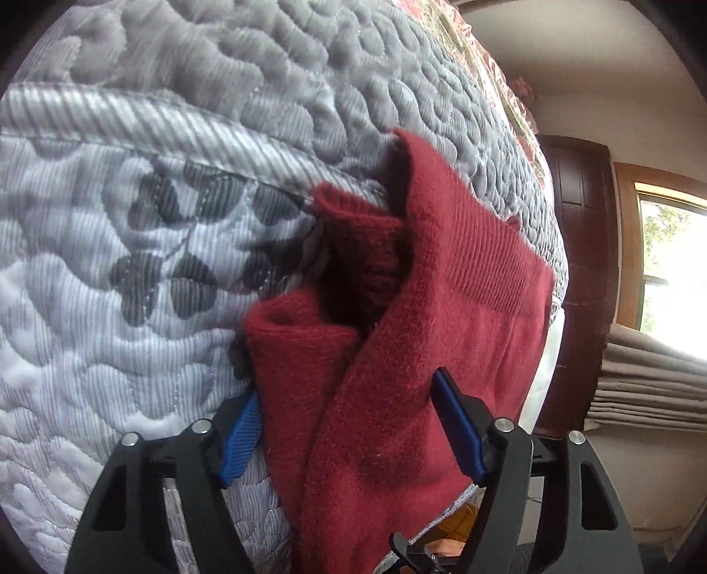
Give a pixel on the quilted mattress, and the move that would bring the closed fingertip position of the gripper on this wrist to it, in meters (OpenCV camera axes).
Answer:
(154, 220), offset (-0.057, -0.058, -0.070)

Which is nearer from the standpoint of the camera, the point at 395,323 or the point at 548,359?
the point at 395,323

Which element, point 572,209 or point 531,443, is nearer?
point 531,443

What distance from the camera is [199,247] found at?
0.072 metres

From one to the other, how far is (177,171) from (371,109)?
0.088 meters

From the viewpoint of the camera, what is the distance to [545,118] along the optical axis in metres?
1.150

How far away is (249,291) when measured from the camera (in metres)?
0.088

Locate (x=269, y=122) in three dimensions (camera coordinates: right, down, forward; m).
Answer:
(-0.029, -0.061, 0.076)

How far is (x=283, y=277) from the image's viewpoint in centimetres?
9.8

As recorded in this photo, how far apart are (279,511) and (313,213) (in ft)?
0.493

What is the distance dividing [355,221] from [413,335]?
4.5 cm

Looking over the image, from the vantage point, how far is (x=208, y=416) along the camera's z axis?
82 mm

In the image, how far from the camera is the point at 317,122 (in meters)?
0.088

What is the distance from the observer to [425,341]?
3.79 inches

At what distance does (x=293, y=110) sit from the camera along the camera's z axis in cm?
7.9

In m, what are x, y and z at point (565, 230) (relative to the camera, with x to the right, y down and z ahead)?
(1.153, -0.379, 1.108)

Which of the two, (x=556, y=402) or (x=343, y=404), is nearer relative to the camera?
(x=343, y=404)

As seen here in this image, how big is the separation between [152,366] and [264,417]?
0.156 ft
